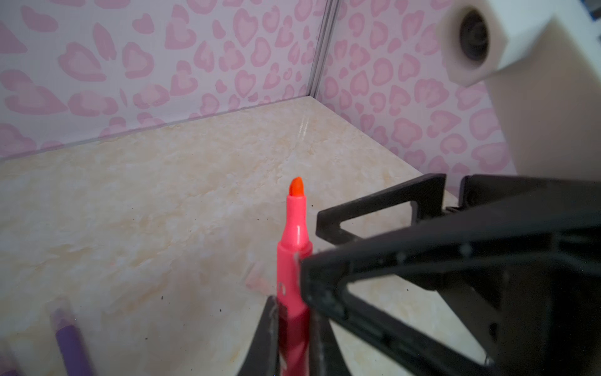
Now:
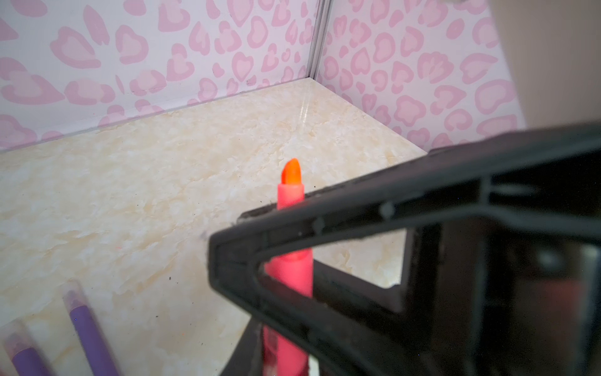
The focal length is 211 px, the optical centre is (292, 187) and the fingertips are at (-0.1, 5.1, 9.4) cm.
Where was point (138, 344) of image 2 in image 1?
[125, 368]
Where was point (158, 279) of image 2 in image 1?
[149, 298]
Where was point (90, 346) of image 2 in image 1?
[74, 369]
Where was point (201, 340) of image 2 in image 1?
[191, 365]
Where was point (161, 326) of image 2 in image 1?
[150, 349]
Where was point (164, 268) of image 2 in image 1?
[156, 287]
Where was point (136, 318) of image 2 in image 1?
[125, 340]
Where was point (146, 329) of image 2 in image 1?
[134, 352]
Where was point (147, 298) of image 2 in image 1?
[137, 319]
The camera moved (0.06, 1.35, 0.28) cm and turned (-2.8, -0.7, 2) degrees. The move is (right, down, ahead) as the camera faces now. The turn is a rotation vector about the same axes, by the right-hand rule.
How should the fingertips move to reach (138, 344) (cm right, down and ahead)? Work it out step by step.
Same point in image 1: (125, 368)
Lens distortion: small, but non-square pixels can throw off triangulation
Estimated depth ≈ 23.5 cm
Right of the camera ≈ -17.2 cm
Down from the camera ≈ 16.4 cm
From the fingertips = (right, down, depth) - fingertips = (-17.2, 16.4, 23.5) - (-0.1, 5.1, 9.4) = (-17.1, 11.3, 14.1) cm
Between the fingers? no
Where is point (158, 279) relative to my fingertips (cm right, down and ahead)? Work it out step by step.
Same point in image 1: (149, 298)
Lens distortion: small, but non-square pixels can throw off triangulation
Estimated depth ≈ 27.9 cm
Right of the camera ≈ -17.8 cm
Down from the camera ≈ 11.4 cm
From the fingertips = (right, down, depth) - fingertips = (-17.8, 11.4, 27.9) - (-0.1, 5.1, 9.4) = (-17.7, 6.3, 18.5) cm
Between the fingers? no
